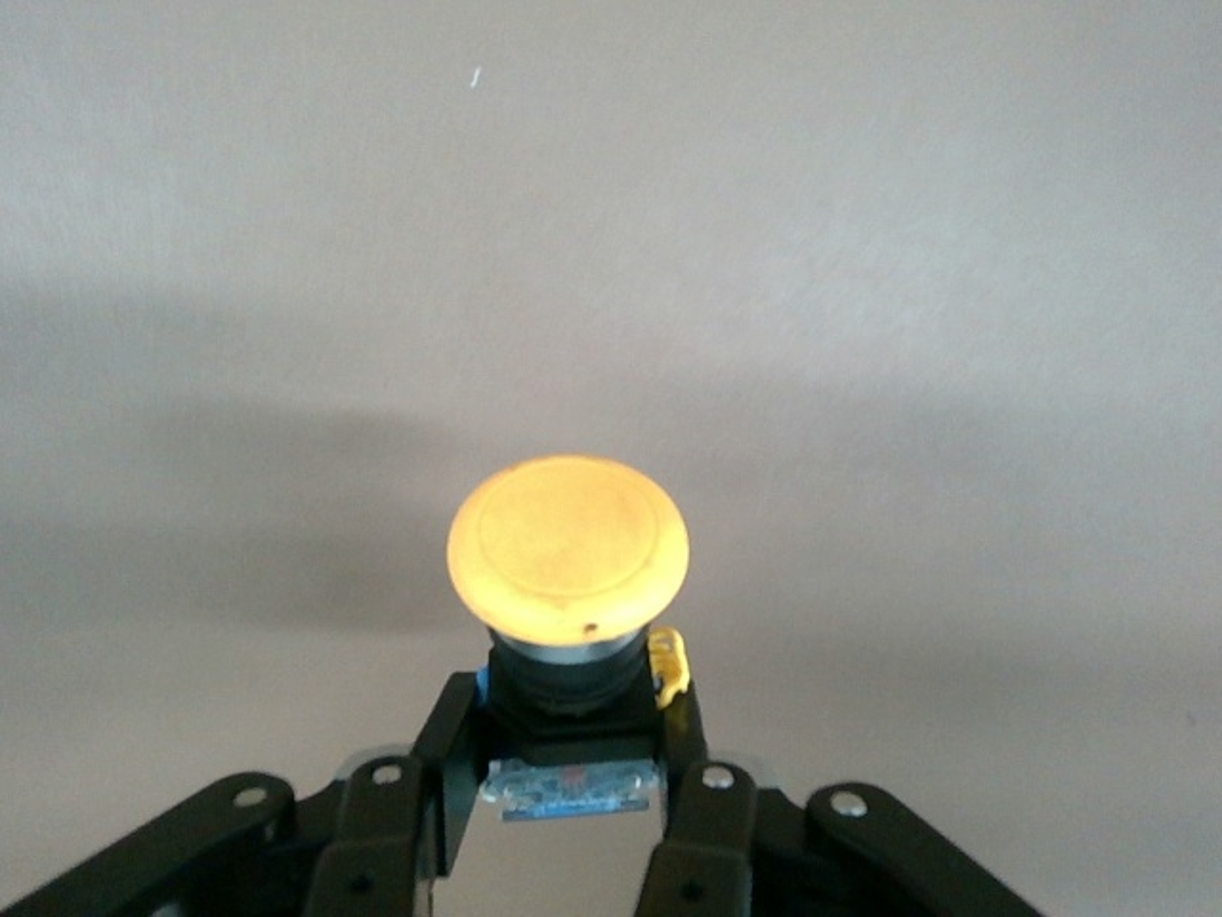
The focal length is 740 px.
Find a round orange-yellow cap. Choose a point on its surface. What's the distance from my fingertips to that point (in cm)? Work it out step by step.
Where the fingertips would meet: pixel (570, 746), depth ~ 16.4 cm
Round orange-yellow cap: pixel (566, 553), depth ~ 11.8 cm
Ahead = object depth - fingertip depth = 11.8 - 16.4 = -4.6 cm
Right of the fingertips ~ 0.2 cm
Down from the fingertips ~ -4.8 cm
Total distance = sqrt(ahead**2 + right**2 + down**2) = sqrt((-4.6)**2 + 0.2**2 + (-4.8)**2) = 6.7 cm
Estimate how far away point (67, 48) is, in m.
0.223
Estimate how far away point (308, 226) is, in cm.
24.4
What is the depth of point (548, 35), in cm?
24.3
